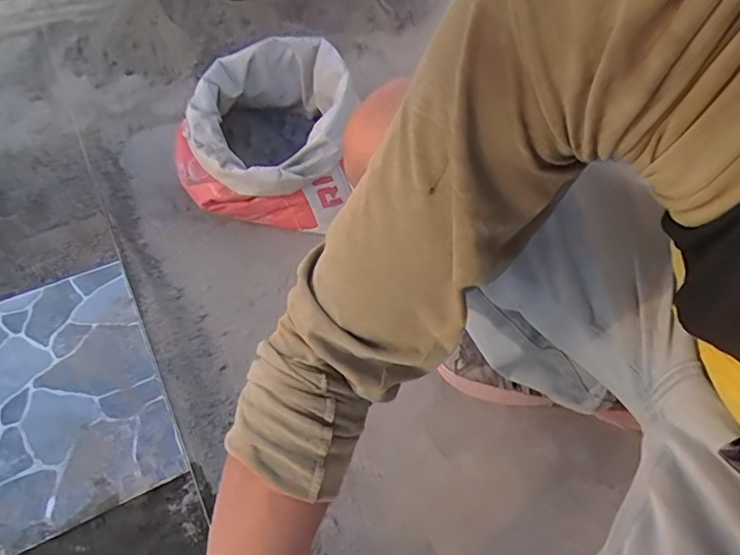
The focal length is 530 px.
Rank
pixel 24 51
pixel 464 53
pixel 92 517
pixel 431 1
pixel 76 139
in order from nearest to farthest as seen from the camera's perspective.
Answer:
pixel 464 53 → pixel 92 517 → pixel 76 139 → pixel 24 51 → pixel 431 1

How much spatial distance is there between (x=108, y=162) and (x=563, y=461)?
0.924m

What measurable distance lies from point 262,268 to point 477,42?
0.686m

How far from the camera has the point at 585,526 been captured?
570 millimetres

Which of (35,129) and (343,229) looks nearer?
(343,229)

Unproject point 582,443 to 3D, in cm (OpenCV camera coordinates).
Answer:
(24.8, 19.4, 63.9)

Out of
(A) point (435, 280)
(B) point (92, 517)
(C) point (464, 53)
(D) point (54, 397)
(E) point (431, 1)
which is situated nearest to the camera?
(C) point (464, 53)

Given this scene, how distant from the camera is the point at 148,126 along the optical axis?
110.2cm

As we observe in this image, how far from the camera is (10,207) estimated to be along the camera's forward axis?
0.873 metres

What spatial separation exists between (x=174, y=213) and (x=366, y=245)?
0.716m

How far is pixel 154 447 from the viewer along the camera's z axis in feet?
1.970

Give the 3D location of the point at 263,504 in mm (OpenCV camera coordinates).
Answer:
(-65, 138, 323)

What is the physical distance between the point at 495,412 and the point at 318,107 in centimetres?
57.5

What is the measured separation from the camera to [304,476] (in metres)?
0.323

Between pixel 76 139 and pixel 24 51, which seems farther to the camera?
pixel 24 51

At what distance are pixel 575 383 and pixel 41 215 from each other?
838 mm

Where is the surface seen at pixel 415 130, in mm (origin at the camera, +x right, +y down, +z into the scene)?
(21, -68, 250)

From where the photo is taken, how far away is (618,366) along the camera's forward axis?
44.5cm

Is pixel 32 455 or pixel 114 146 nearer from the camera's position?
pixel 32 455

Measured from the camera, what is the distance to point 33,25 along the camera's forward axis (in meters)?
1.346

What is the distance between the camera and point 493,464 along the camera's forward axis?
2.056 ft

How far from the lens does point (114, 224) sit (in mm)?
872

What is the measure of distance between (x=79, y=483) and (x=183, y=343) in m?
0.212
